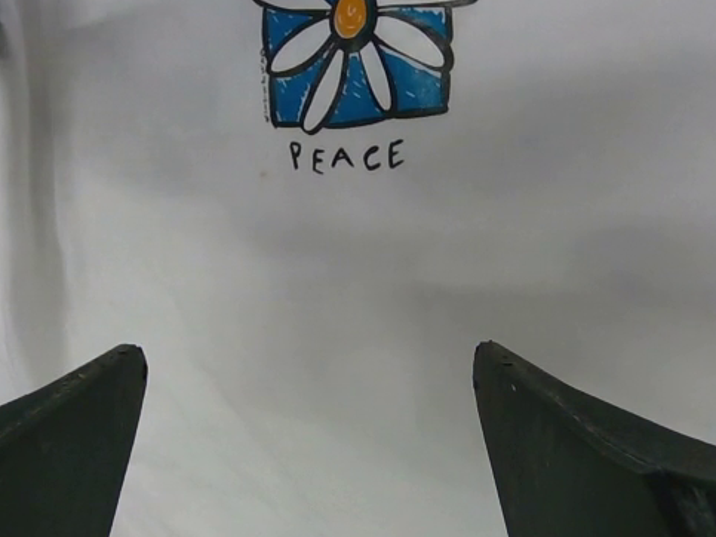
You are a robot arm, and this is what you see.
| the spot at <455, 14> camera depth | 17.8 cm. |
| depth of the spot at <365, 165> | 20.6 cm. |
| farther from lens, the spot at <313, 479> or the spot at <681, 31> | The spot at <313, 479>. |
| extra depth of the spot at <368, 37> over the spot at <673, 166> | 3.5 cm. |
